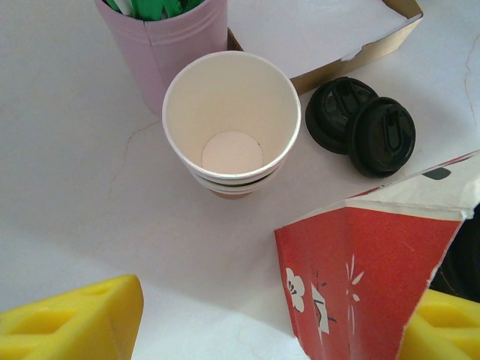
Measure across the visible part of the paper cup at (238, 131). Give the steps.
True span ≈ 9.0 cm
Edge pixels: (208, 54), (257, 180)
Span in pixels = √((257 − 208)² + (180 − 54)²) = 135 px
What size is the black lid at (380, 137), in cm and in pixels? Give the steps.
True span ≈ 8.0 cm
Edge pixels: (356, 167), (404, 109)
Span in pixels = √((404 − 356)² + (167 − 109)²) = 75 px
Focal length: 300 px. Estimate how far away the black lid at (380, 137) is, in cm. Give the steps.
Distance = focal length × true span ÷ span in pixels = 300 × 8.0 ÷ 75 = 32.0 cm
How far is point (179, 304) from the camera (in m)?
0.295
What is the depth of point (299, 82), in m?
0.324
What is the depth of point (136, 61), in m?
0.246
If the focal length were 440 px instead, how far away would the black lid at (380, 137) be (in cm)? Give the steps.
Distance = focal length × true span ÷ span in pixels = 440 × 8.0 ÷ 75 = 46.9 cm
